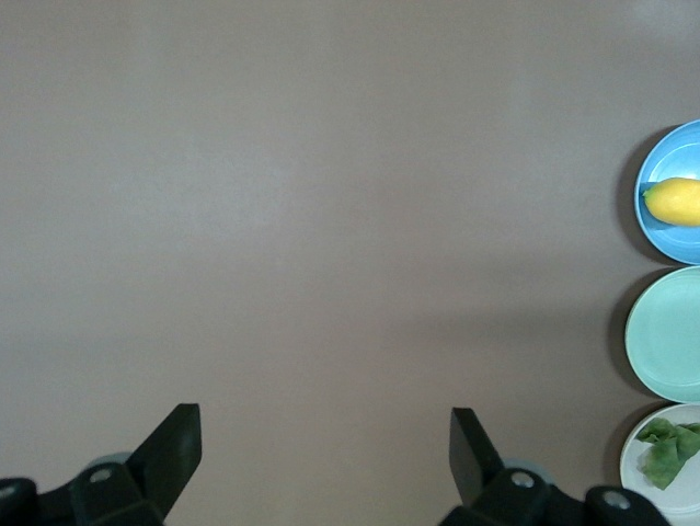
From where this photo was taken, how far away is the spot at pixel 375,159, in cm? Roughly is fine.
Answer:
59
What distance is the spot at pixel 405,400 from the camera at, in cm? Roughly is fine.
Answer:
63
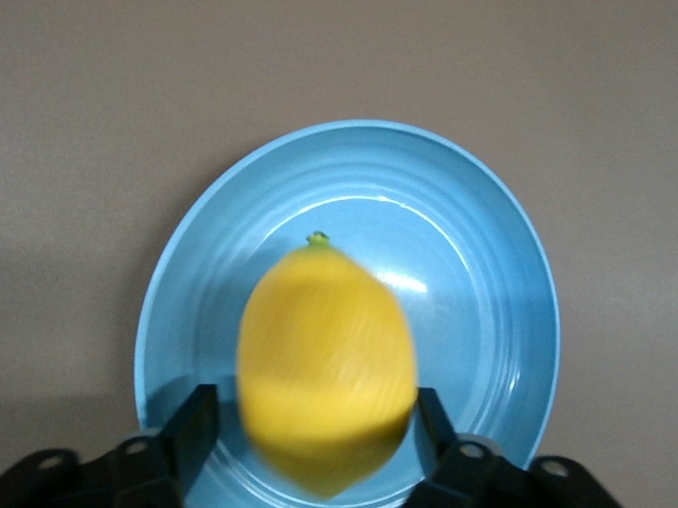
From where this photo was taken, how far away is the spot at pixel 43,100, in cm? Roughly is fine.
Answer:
15
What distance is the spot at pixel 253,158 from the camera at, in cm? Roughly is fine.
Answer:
15
